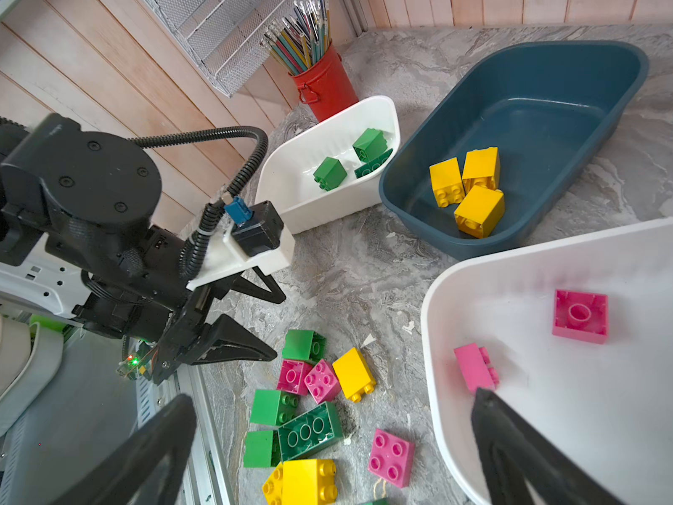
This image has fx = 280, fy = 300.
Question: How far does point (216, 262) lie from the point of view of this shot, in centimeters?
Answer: 21.9

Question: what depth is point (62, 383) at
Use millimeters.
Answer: 622

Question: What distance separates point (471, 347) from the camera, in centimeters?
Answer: 24.0

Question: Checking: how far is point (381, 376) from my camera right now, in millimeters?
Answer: 298

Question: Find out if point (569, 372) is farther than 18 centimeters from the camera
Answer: Yes.

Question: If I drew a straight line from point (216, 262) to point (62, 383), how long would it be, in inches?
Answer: 28.0

